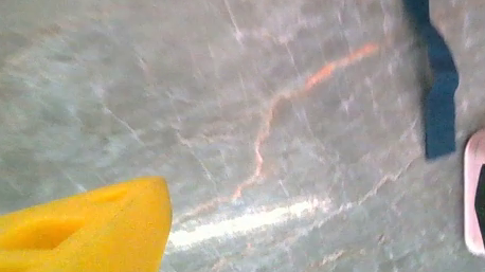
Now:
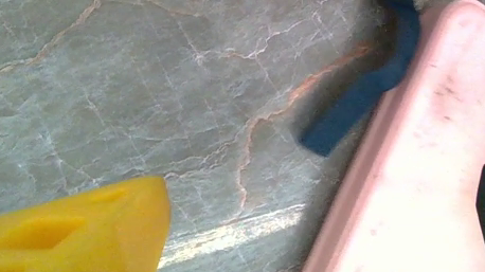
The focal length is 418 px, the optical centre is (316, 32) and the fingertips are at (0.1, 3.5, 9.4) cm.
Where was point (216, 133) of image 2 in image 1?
[244, 104]
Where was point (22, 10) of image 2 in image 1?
out of view
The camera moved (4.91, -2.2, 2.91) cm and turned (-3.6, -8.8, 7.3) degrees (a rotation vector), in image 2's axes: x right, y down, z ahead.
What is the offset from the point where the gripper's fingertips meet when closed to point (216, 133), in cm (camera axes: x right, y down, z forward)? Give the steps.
Same point in image 1: (244, 104)
Lens distortion: small
Without the rotation = (244, 104) rotated by (3.6, 8.8, -7.3) degrees = (317, 81)
Parallax in x = 317 - 216 = 101 px
Pixels from centre = 317 - 316 = 1 px
Depth = (focal length * move right - pixels from centre * move ahead) / parallax = (418 * 4.91 - 1 * 2.91) / 101 = (2052.38 - 2.91) / 101 = 2049.47 / 101 = 20.3 cm
Right of the camera = (x - centre x) * depth / focal length = (216 - 316) * 20.3 / 418 = -4.9 cm
Down from the camera = (y - centre y) * depth / focal length = (133 - 32) * 20.3 / 418 = 4.9 cm
From the fingertips = (right, down, depth) - fingertips = (-4.9, 4.9, 20.3) - (0.1, 3.5, 9.4) = (-5.0, 1.4, 10.9) cm
Between the fingers? no
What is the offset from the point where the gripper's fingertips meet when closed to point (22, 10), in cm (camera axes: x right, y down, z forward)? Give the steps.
Same point in image 1: out of view, so can't triangulate
Depth by eye ~ 17.7 cm
Right of the camera ~ -12.6 cm
Down from the camera ~ -1.0 cm
From the fingertips = (right, down, depth) - fingertips = (-12.6, -1.0, 17.7) - (0.1, 3.5, 9.4) = (-12.7, -4.5, 8.3) cm
Between the fingers? no
